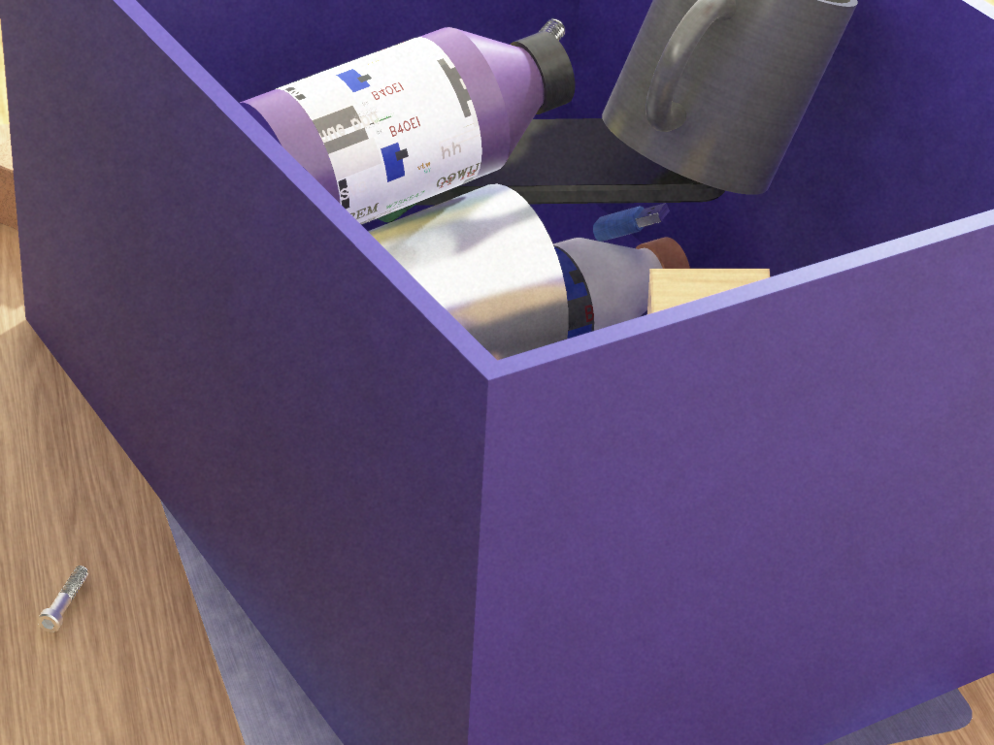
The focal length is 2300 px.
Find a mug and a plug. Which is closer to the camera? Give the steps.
Mug: pixel (724, 84), depth ≈ 88.4 cm
Plug: pixel (628, 221), depth ≈ 103.6 cm
Depths: 88.4 < 103.6
Closer to the camera: mug
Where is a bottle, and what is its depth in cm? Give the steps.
Location: (415, 115)
Endpoints: (391, 46), (445, 190)
Apparent span = √((445 - 391)² + (190 - 46)²) = 154 px
Actual span ≈ 5.8 cm
Distance from the camera = focal length × actual span / apparent span = 2300 × 5.8 / 154 = 86.6 cm
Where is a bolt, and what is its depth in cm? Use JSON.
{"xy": [62, 600], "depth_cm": 89.6}
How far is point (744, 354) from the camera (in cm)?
71.8
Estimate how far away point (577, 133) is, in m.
0.989
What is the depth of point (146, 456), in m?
0.963
